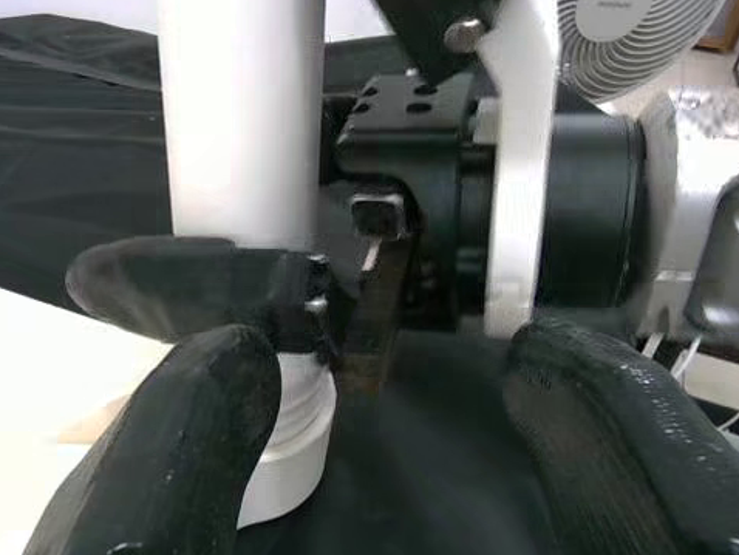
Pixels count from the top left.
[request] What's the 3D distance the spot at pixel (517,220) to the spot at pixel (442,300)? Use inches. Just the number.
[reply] 1.2
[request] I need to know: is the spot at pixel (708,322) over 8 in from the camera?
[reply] No
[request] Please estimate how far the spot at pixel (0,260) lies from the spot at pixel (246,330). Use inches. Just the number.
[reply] 10.1
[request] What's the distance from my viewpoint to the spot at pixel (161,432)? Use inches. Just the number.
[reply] 2.5
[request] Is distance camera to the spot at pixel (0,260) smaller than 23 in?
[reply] Yes
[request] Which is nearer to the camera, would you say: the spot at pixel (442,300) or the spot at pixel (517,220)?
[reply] spot at pixel (517,220)
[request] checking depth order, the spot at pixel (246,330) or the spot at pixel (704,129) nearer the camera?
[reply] spot at pixel (246,330)
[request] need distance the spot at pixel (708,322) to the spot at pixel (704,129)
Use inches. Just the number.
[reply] 1.5
